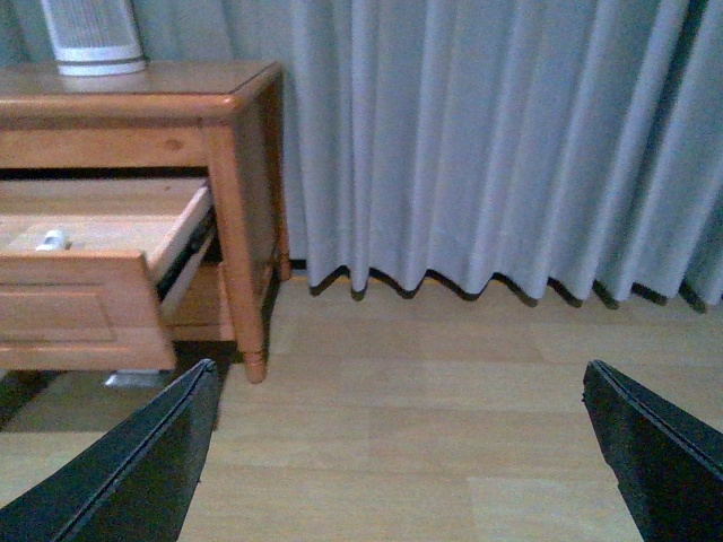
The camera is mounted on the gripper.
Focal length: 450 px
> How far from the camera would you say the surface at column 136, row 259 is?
39.8 cm
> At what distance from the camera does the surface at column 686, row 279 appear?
105.4 cm
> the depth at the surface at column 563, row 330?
99.5 cm
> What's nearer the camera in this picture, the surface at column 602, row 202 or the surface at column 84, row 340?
the surface at column 84, row 340
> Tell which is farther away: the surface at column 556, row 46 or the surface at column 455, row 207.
the surface at column 455, row 207
